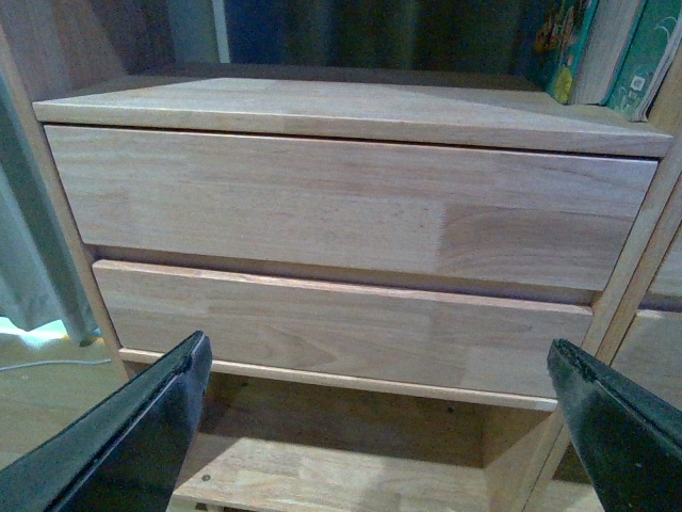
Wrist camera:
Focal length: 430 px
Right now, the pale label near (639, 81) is 0.41 metres from the gripper tips.
